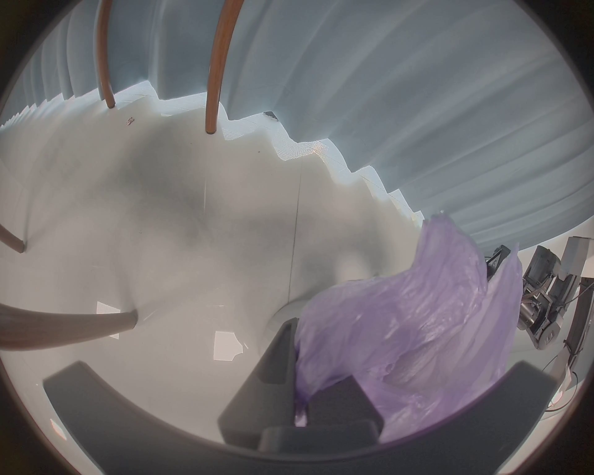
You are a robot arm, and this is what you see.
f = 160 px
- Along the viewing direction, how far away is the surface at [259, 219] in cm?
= 32.0
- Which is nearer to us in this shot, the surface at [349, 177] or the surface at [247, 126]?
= surface at [247, 126]
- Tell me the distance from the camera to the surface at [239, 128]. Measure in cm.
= 36.4
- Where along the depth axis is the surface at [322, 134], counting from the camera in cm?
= 40.8
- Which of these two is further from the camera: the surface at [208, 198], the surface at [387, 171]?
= surface at [387, 171]
